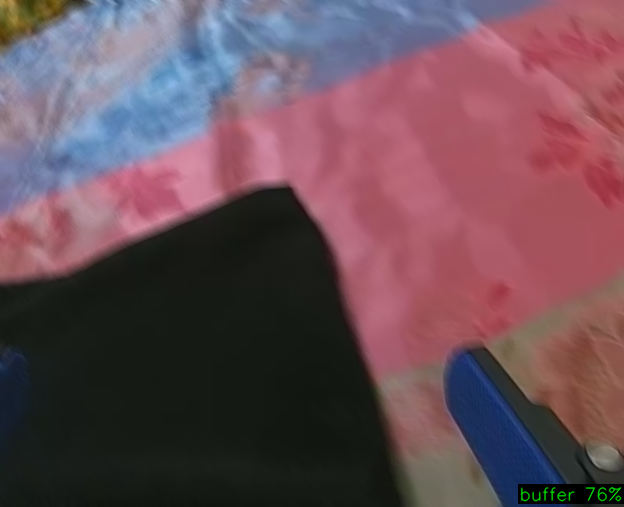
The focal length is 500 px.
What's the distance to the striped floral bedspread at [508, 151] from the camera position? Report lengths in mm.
256mm
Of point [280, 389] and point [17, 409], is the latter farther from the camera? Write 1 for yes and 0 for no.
0
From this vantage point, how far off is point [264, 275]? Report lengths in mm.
244mm
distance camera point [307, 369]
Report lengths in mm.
203mm
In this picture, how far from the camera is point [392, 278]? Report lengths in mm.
225mm
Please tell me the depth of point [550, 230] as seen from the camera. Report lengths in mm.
215mm
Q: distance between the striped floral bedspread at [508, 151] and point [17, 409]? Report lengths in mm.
255mm
